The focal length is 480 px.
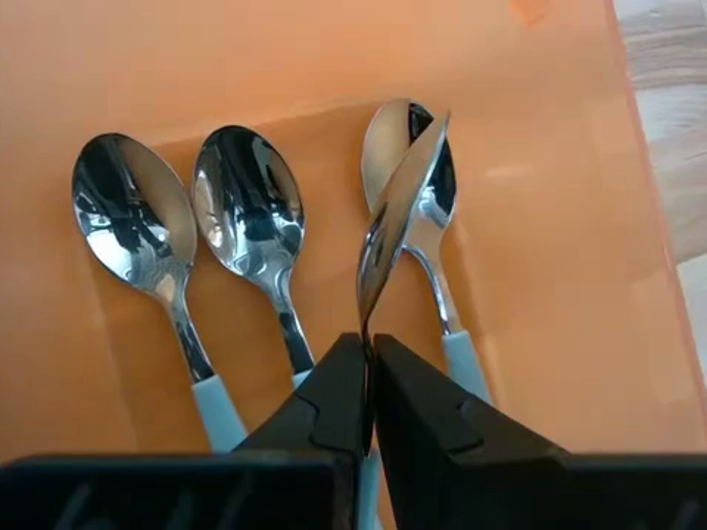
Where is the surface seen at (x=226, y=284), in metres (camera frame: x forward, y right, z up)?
(0.130, -0.035, -0.006)

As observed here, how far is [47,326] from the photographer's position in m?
0.125

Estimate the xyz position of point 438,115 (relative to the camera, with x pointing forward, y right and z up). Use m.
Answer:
(0.153, 0.026, 0.047)

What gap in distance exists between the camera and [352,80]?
14.6 centimetres

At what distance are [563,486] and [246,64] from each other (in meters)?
0.136

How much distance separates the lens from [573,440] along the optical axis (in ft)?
0.532

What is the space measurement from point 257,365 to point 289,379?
10mm

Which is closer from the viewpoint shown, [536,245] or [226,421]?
[226,421]

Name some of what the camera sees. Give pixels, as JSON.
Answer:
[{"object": "blue-handled spoon", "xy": [394, 221]}]

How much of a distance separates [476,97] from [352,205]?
0.054 metres

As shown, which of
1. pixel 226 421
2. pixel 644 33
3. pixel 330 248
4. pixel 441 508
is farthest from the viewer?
pixel 644 33

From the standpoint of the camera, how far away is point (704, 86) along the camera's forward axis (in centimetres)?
17.6

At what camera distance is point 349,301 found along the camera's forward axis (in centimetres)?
14.5

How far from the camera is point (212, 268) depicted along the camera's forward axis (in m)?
0.129

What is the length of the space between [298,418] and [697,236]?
0.562 feet

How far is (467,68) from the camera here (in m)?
0.155

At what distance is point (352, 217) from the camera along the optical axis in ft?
0.479

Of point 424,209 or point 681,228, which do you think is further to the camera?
point 681,228
